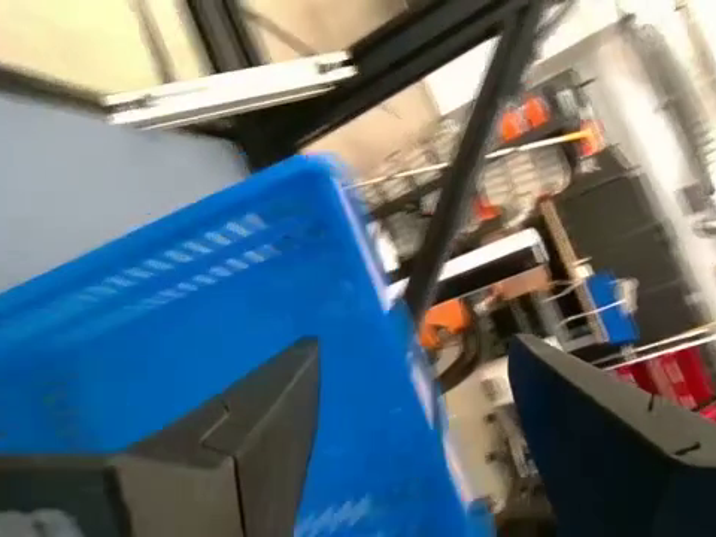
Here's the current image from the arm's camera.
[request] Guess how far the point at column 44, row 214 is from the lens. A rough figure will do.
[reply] Its depth is about 21 centimeters.
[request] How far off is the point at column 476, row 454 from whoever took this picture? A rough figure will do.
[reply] Depth: 279 centimeters.
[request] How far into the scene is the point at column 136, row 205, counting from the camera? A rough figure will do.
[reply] 26 centimeters from the camera.
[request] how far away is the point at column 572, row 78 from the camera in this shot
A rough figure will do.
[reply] 403 centimeters.
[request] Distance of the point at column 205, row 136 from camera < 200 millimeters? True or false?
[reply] False.
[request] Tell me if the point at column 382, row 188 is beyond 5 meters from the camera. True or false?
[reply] False.
